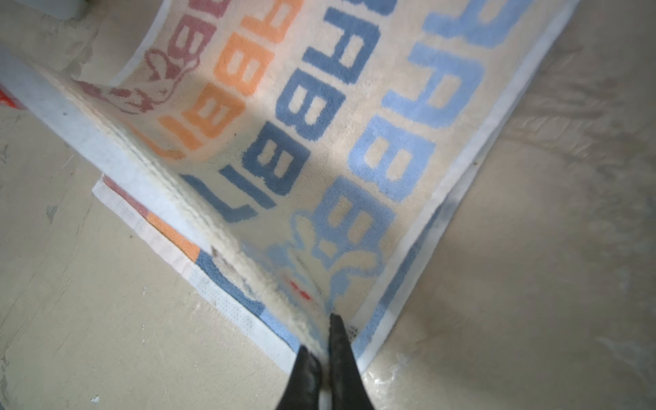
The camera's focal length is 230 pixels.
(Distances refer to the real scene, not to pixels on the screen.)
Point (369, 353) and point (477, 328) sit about 57 millimetres from each other.
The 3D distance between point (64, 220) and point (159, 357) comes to 163 millimetres.
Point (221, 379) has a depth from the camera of 154 millimetres.
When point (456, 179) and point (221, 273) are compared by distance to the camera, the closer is point (456, 179).
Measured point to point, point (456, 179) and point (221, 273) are 160 millimetres apart.
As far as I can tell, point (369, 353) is 128 millimetres from the camera.
